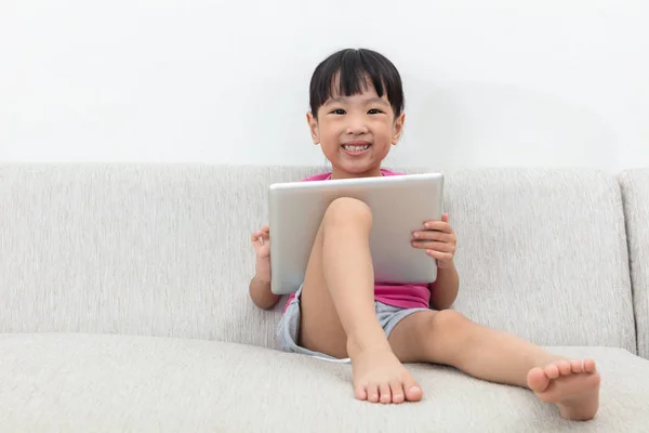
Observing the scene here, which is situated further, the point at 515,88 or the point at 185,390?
the point at 515,88

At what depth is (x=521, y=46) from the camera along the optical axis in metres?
1.82

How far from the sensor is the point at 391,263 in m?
1.34

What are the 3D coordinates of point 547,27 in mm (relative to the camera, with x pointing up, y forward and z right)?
(493, 1812, 584)

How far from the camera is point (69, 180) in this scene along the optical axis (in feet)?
5.20

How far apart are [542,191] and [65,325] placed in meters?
1.11

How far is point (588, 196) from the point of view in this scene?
1598 millimetres

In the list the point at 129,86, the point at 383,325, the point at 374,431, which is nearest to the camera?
the point at 374,431

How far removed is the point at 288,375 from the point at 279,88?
0.93 m

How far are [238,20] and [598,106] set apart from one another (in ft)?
3.19

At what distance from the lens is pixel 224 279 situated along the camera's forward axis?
155 cm

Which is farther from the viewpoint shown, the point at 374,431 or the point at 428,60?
the point at 428,60

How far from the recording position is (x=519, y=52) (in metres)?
1.82

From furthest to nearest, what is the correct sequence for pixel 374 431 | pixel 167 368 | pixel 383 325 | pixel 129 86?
1. pixel 129 86
2. pixel 383 325
3. pixel 167 368
4. pixel 374 431

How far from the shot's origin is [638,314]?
1535 millimetres

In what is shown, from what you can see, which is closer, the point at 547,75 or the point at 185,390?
the point at 185,390

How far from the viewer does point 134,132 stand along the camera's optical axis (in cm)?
181

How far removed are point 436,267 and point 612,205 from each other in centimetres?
51

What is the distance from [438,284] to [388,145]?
323 mm

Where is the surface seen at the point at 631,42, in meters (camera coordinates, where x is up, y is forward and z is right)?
(0.46, 1.82, 0.81)

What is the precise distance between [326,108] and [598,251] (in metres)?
0.69

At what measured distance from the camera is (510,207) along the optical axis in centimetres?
160

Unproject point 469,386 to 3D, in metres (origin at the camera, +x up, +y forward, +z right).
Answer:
(-0.26, 1.06, 0.22)
